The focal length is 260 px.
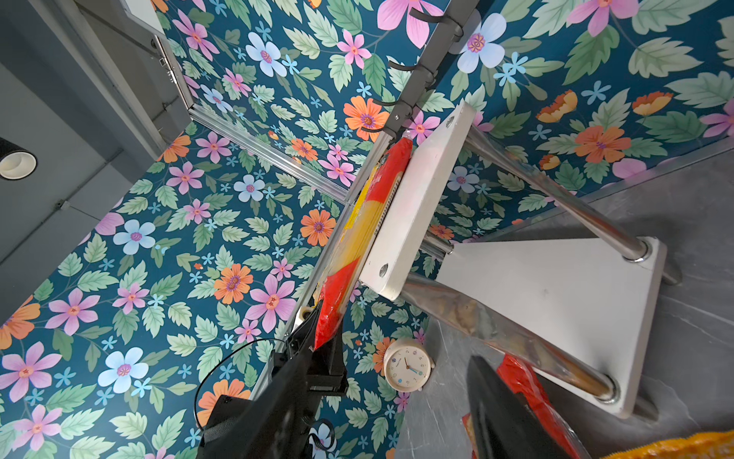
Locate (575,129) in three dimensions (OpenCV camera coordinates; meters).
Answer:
(0.322, -0.146, 0.435)

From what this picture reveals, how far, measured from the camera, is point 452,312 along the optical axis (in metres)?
0.247

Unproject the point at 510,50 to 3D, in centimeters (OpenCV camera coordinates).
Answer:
(18.8, -23.9, 38.2)

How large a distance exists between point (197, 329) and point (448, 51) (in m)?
0.830

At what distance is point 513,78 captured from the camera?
0.412 metres

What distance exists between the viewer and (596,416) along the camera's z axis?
0.335 m

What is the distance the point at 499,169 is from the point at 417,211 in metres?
0.420

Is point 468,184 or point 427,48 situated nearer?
point 427,48

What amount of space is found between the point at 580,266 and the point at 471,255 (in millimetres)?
284

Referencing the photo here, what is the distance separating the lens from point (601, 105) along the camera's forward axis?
39.3 centimetres

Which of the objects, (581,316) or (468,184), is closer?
(581,316)

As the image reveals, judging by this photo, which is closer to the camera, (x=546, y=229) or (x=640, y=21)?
(x=640, y=21)

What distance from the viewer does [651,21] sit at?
304 millimetres

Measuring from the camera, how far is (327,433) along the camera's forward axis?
0.705m

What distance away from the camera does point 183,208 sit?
0.739m

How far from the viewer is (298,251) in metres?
0.815

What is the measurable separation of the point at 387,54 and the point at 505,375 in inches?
20.44

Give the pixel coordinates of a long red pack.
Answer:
[369,222]
